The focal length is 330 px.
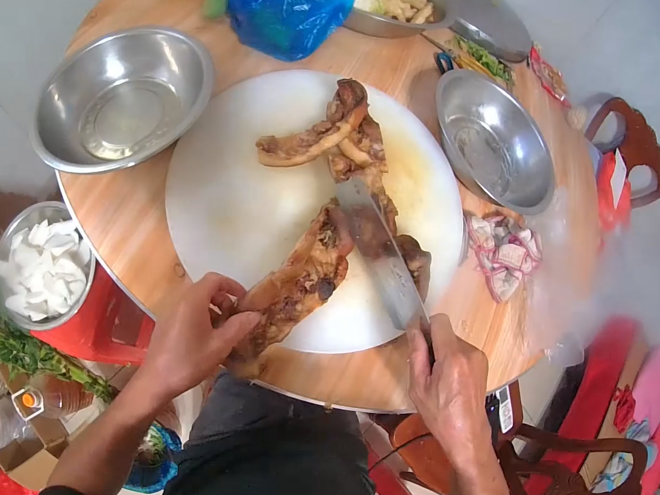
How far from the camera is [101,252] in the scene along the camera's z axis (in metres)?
0.365

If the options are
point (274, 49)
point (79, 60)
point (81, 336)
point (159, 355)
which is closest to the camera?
point (159, 355)

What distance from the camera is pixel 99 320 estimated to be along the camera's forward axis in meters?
0.574

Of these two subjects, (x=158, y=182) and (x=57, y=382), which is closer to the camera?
(x=158, y=182)

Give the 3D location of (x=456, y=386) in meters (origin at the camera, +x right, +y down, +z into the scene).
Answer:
(0.124, 0.125, 0.277)

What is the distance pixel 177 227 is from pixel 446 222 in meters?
0.376

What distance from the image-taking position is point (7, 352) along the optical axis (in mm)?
484

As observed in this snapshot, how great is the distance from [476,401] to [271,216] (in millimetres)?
316

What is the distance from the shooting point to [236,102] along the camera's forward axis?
42.1 cm

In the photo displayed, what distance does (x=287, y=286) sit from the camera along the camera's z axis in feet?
1.202

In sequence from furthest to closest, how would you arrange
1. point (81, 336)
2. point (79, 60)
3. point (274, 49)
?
point (81, 336) → point (274, 49) → point (79, 60)

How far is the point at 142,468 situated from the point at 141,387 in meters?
0.758

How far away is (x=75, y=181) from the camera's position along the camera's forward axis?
0.371 meters

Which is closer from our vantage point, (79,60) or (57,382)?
(79,60)

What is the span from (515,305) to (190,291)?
51.2 centimetres

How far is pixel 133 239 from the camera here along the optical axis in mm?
383

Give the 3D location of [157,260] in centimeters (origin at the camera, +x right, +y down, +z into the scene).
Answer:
(-21.9, 1.6, 38.6)

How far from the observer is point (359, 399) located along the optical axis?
0.408m

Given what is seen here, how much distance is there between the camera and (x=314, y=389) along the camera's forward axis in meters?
0.404

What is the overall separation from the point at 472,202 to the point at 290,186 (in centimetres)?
32.2

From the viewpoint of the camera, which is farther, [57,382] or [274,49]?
[57,382]

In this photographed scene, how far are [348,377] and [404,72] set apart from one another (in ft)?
1.813

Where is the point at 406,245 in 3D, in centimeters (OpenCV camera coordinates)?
(9.6, -0.2, 40.8)
